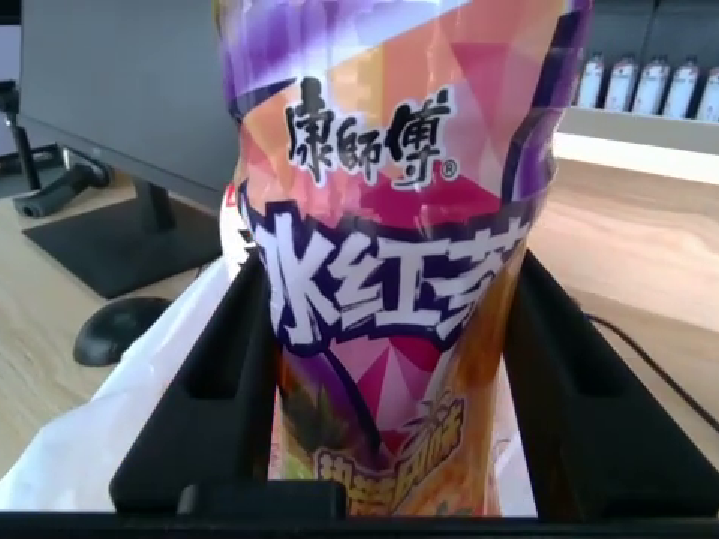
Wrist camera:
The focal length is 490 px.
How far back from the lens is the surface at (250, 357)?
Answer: 3.6 in
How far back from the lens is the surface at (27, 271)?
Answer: 20.8 in
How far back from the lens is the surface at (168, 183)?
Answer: 17.6 in
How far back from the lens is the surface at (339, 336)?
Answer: 3.5 in
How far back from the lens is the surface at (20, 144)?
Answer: 38.4 in
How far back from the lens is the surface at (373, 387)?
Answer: 3.6 in
